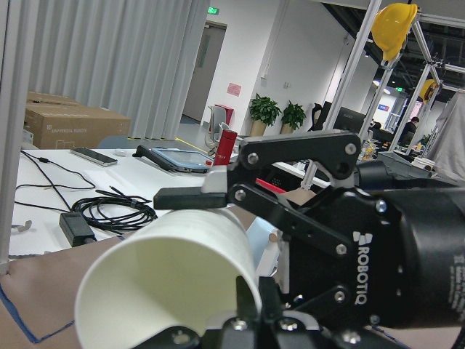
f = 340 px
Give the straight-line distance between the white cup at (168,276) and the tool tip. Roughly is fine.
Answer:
I estimate 62 mm.
